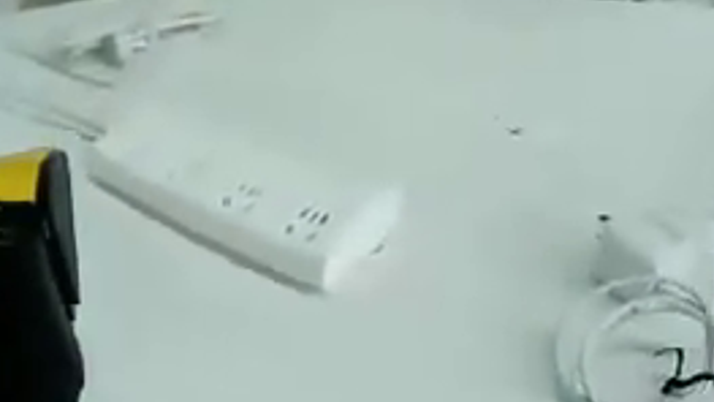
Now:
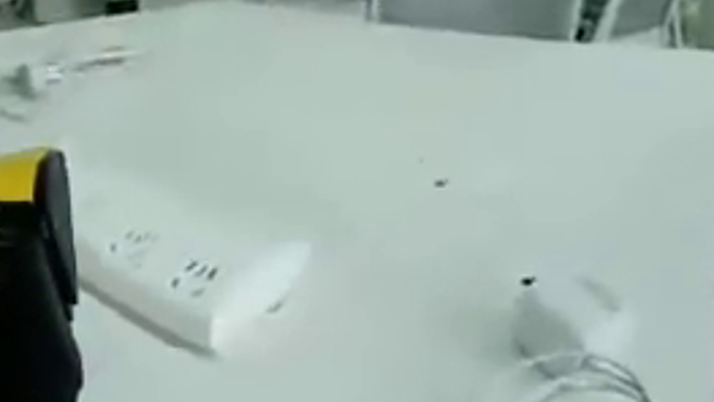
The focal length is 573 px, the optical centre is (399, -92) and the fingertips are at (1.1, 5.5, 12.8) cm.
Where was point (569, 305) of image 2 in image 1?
[641, 238]
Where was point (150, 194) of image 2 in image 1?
[248, 150]
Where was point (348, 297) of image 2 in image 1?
[440, 237]
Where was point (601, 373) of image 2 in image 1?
[669, 296]
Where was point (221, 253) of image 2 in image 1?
[330, 200]
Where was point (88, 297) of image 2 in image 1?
[199, 249]
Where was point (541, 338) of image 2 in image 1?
[615, 267]
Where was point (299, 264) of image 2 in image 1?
[395, 210]
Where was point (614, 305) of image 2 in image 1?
[679, 236]
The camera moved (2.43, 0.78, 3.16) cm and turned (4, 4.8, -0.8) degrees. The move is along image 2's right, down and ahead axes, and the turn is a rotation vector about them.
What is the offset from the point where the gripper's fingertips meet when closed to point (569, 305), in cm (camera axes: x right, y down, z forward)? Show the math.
In image 1: (641, 238)
Lens distortion: too large to triangulate
Depth by eye ≈ 20.5 cm
Right of the camera ≈ 7.7 cm
Down from the camera ≈ 18.0 cm
Offset = (right, down, depth) - fingertips = (7.7, 18.0, 20.5) - (1.1, 5.5, 12.8) = (6.6, 12.5, 7.7) cm
Between the fingers? no
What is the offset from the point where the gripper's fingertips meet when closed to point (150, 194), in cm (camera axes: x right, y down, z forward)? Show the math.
In image 1: (248, 150)
Lens distortion: too large to triangulate
Depth by eye ≈ 29.8 cm
Right of the camera ≈ -15.4 cm
Down from the camera ≈ 17.7 cm
Offset = (right, down, depth) - fingertips = (-15.4, 17.7, 29.8) - (1.1, 5.5, 12.8) = (-16.5, 12.2, 17.0) cm
Between the fingers? no
